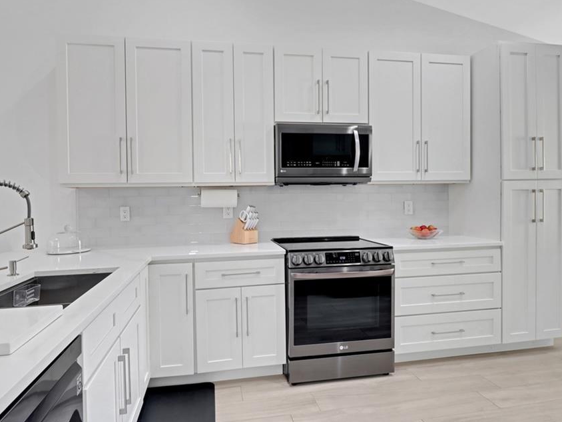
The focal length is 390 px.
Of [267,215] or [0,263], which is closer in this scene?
[0,263]

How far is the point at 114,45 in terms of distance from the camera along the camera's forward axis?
8.94 ft

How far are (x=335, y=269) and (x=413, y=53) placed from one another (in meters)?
2.04

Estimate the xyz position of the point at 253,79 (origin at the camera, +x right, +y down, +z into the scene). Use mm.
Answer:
(-209, -988, 2953)

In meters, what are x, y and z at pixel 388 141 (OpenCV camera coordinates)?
(0.88, -0.57, 3.24)

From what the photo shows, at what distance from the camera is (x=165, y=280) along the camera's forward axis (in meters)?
2.60

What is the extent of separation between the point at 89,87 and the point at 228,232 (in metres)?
1.50

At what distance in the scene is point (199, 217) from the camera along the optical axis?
10.7ft

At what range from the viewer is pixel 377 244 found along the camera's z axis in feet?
9.85

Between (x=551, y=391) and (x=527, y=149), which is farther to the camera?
(x=527, y=149)

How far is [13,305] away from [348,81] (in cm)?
265

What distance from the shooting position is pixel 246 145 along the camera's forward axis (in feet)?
9.72

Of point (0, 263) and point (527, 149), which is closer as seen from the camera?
point (0, 263)

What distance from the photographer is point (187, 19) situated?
127 inches

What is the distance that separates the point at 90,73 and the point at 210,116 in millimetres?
863

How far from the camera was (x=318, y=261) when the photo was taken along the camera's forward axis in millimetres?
2740

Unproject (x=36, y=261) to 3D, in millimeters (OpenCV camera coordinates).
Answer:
(-1476, 301, 2327)

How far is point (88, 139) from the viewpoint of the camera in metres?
2.72

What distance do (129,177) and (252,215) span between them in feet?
3.14

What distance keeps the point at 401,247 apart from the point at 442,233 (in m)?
0.94

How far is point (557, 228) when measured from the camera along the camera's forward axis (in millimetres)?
3230
